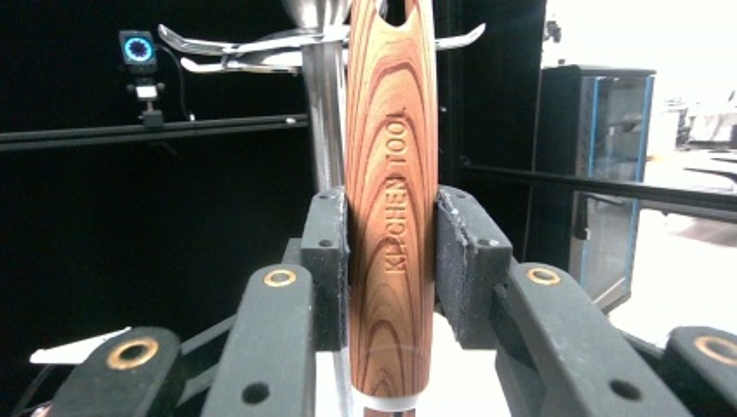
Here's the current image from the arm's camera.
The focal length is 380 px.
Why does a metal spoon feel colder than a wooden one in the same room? Metal conducts heat away from your hand faster than wood does.
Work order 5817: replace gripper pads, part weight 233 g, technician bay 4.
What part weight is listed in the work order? 233 g
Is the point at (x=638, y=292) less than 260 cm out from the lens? yes
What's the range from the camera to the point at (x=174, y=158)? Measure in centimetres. It's 99.1 cm away.
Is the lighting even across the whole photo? No, the right side is very bright and washed out while the left background is nearly black.
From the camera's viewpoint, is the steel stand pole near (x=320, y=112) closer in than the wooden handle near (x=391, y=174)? no
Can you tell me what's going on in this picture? A dark two-jawed gripper is holding a wood-patterned utensil handle upright in front of a metal stand with hooks.
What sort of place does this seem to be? An indoor workspace or lab
